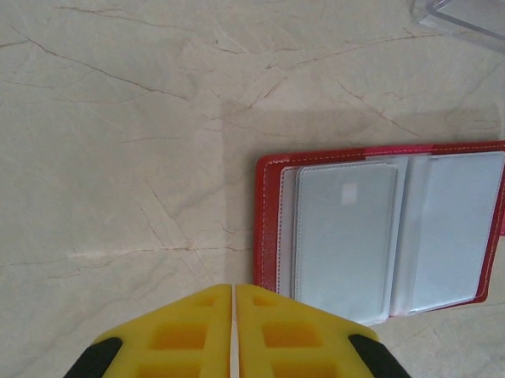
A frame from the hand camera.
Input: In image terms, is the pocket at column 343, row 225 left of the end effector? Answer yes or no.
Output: No.
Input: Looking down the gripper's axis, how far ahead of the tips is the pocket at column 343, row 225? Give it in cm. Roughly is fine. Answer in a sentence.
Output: Only counting the approach direction, the pocket at column 343, row 225 is forward of the fingertip plane by 7 cm.
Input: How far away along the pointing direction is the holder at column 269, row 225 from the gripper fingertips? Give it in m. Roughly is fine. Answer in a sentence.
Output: Along the tool axis, the holder at column 269, row 225 sits beyond the tool tip by 0.06 m.
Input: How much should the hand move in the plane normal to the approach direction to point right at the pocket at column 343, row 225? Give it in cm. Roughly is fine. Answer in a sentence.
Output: In the gripper's own frame, pointing the fingers straight at the pocket at column 343, row 225 calls for a shift of 5 cm right and 2 cm down.
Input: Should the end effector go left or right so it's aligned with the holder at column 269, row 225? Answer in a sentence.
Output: Aligning the TCP with the holder at column 269, row 225 requires a shift to the right.
